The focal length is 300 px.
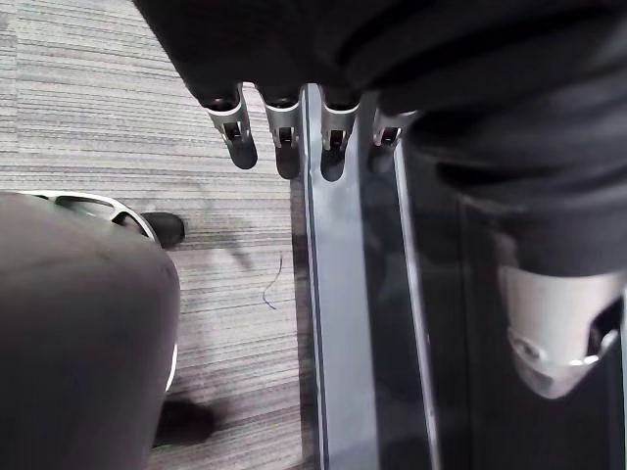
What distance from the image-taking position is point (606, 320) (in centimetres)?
9.1

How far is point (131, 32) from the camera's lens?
54.3cm

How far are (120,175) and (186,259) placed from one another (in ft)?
0.612

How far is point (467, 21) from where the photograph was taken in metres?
0.050

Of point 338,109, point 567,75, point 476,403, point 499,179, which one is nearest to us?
point 567,75

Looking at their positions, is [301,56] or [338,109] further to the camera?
[338,109]

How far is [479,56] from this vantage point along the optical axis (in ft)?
0.178

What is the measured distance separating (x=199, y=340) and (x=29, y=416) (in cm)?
47.6

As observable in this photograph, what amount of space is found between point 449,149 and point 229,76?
0.198 ft

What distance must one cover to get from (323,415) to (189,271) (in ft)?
1.166

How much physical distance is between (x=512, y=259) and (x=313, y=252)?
431mm

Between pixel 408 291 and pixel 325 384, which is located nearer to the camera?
pixel 325 384

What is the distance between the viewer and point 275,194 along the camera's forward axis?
635 millimetres

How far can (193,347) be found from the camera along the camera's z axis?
0.565 meters

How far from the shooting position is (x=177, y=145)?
0.568 m

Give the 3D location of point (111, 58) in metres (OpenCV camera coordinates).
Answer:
(-0.378, -0.334, 0.531)

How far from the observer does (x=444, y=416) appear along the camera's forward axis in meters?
0.596

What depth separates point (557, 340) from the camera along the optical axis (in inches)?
3.89

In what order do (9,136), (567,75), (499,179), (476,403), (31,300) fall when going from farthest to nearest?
(476,403)
(9,136)
(31,300)
(499,179)
(567,75)

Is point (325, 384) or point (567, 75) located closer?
point (567, 75)

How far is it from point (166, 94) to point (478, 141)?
2.129 feet

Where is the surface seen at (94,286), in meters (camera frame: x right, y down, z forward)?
(-0.133, 0.024, 0.175)

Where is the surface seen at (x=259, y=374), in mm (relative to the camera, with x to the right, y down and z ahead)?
(-128, 264, 605)
